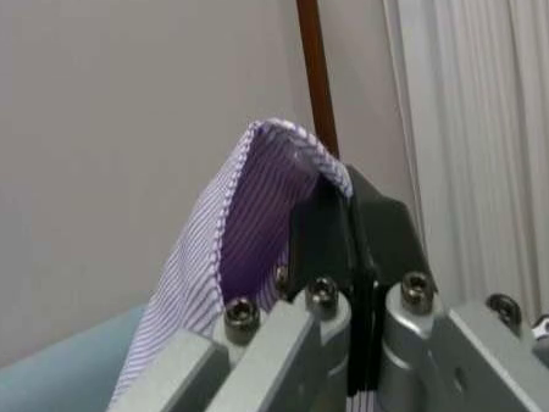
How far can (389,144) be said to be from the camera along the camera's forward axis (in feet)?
3.989

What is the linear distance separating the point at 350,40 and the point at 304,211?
1075mm

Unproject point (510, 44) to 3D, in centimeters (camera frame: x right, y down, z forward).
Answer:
(63.1, -32.4, 100.7)

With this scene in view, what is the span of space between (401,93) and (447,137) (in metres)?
0.174

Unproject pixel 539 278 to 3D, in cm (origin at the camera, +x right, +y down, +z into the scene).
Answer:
(71.7, 14.7, 102.1)

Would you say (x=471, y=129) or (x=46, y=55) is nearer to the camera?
(x=46, y=55)

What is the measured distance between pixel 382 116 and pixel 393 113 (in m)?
0.058

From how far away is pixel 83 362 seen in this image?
25.18 inches

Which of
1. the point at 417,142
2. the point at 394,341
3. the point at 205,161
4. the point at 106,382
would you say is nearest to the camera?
the point at 394,341

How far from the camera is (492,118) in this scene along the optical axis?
3.344ft

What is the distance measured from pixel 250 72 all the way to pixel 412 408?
872 millimetres

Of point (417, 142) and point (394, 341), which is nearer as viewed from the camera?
point (394, 341)

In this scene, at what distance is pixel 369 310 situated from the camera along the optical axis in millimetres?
104

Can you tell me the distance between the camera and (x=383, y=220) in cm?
12.3

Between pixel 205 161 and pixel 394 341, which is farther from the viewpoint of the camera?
pixel 205 161

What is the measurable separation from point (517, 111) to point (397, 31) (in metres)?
0.390

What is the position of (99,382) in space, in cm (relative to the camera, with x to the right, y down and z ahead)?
(-27.0, 20.4, 63.5)

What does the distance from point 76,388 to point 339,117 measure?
0.778 m

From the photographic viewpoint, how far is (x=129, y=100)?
76.2 cm

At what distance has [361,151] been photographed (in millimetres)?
1137

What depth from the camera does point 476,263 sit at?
1120mm

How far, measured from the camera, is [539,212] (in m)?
0.983

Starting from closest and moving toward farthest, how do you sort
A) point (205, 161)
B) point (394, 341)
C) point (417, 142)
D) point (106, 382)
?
1. point (394, 341)
2. point (106, 382)
3. point (205, 161)
4. point (417, 142)
